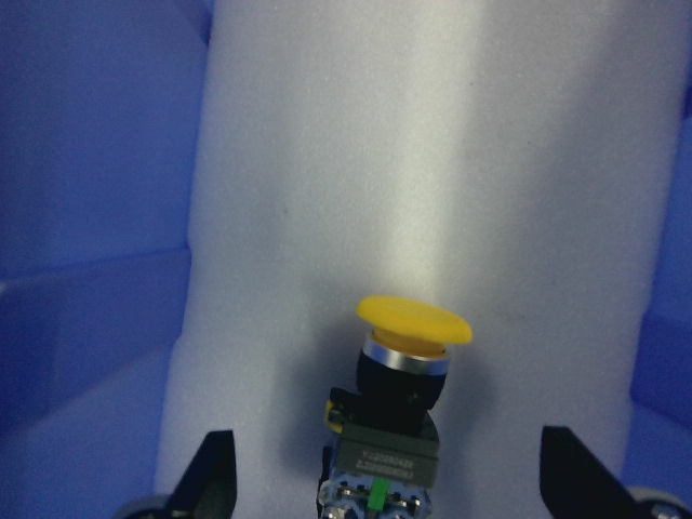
pixel 293,484 z distance from camera (inches)	7.6
pixel 156,455 depth from viewpoint (inches)	7.3
front-most of pixel 639,47, pixel 104,416	pixel 104,416
farther from viewpoint pixel 210,280 vs pixel 117,146	pixel 210,280
viewer distance to pixel 454,242 (inches)	7.4
d(pixel 104,416, pixel 454,242) (inches)	5.0
